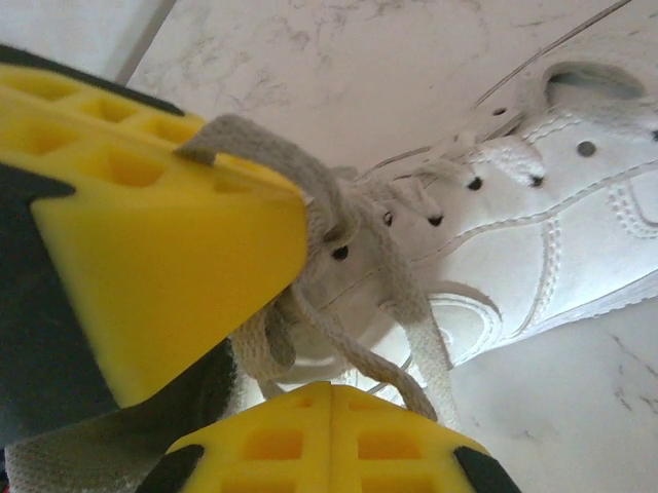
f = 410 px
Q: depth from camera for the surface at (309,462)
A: The surface at (309,462) sits about 2.4 inches away.
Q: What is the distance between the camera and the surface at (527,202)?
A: I'd say 3.8 inches.
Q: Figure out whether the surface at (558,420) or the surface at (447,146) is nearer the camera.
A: The nearer one is the surface at (447,146).
